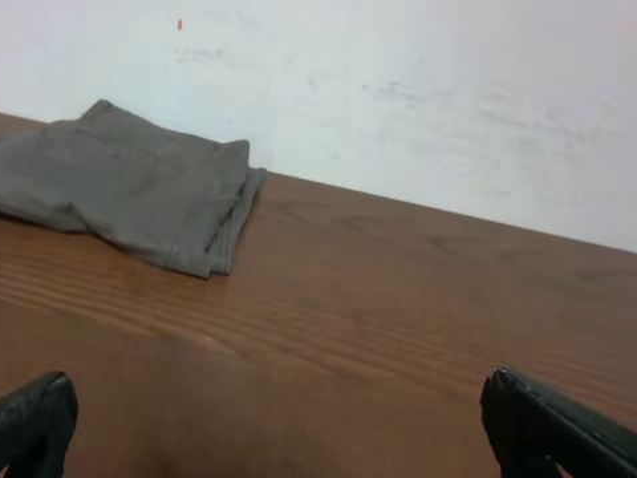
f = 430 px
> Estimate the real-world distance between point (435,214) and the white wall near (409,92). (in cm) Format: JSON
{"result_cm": 16.9}
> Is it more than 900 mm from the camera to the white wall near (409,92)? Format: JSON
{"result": false}
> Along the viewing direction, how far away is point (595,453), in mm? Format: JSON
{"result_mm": 66}
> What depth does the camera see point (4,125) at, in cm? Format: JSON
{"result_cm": 54.1}
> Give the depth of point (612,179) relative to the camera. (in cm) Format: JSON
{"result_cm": 59.3}
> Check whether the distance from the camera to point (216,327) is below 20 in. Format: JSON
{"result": true}
